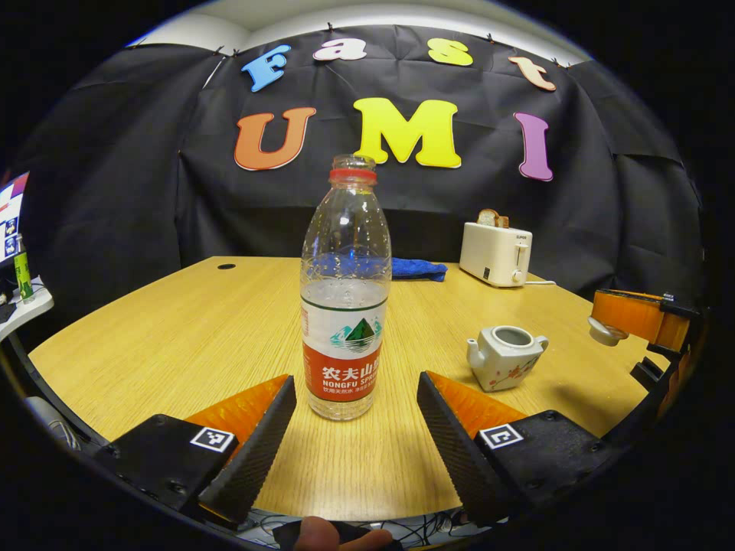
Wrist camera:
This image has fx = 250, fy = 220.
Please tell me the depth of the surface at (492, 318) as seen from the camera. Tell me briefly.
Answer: 37.4 centimeters, roughly.
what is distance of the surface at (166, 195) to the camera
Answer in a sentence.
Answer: It's 62.7 centimeters away.
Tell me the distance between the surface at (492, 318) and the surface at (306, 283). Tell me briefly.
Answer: ~34.9 centimeters
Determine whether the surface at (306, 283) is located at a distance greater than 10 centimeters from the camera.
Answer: yes
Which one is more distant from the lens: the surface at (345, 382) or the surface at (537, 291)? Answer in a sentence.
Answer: The surface at (537, 291) is the more distant one.
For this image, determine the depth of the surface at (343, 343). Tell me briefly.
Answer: Estimated at 14.6 centimeters.
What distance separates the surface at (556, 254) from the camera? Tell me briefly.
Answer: Approximately 69.1 centimeters.
